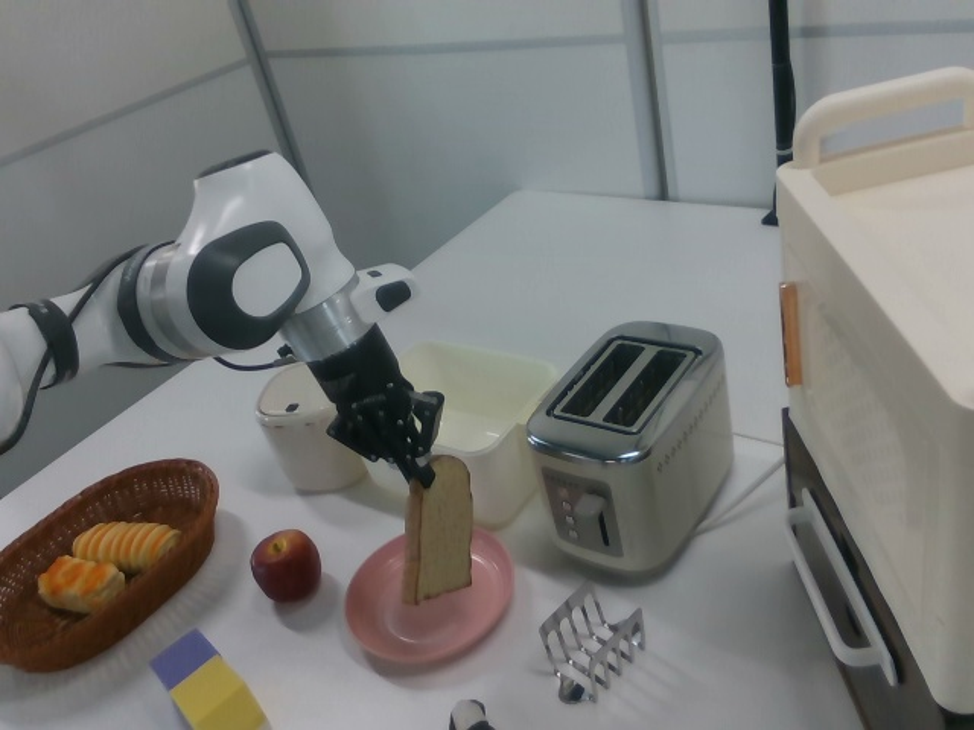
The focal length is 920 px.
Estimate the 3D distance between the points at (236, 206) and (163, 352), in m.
0.132
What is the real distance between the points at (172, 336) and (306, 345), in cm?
12.3
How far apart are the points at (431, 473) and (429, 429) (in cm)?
6.6
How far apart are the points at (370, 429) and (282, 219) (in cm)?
22.8
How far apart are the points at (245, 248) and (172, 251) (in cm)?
6.2
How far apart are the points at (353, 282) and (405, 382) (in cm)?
11.1
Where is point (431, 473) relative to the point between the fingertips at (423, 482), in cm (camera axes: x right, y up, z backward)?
0.9, 1.1, 1.6
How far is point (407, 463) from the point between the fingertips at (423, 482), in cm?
3.0
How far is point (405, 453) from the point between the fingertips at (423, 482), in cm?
4.9
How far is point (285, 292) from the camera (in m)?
0.731
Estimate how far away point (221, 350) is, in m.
0.723
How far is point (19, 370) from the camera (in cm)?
57.6
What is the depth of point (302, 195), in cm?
77.4
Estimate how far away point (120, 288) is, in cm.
74.2
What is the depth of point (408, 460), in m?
0.898
